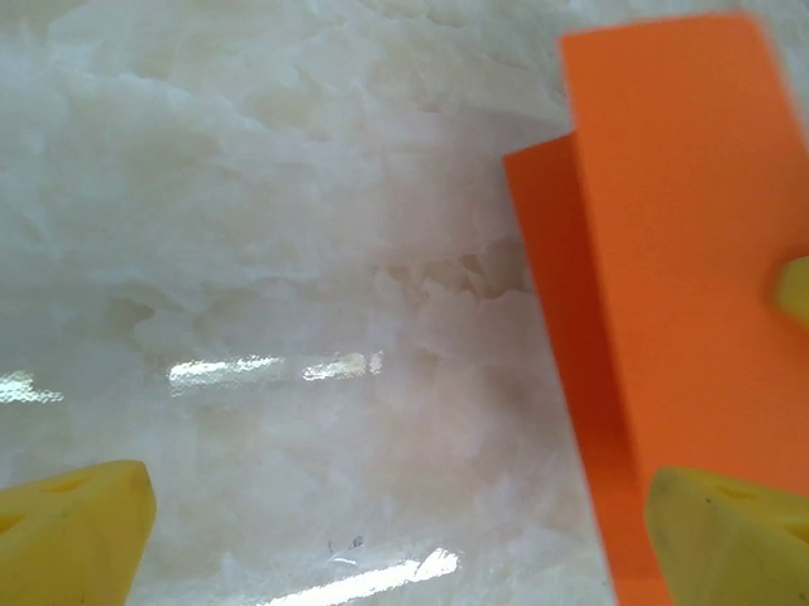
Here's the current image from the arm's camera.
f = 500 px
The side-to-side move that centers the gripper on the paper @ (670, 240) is 7.5 cm to the right.
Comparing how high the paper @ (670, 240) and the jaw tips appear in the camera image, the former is higher.
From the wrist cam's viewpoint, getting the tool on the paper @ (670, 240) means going up.
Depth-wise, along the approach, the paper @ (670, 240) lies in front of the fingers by 6.2 cm.
